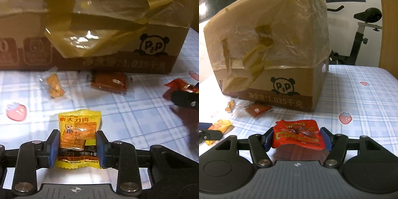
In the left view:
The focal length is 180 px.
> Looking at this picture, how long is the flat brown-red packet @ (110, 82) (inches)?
2.0
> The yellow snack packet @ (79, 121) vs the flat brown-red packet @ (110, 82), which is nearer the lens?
yellow snack packet
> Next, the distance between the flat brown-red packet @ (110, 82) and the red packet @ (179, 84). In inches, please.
3.9
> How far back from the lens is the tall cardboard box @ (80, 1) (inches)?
6.9
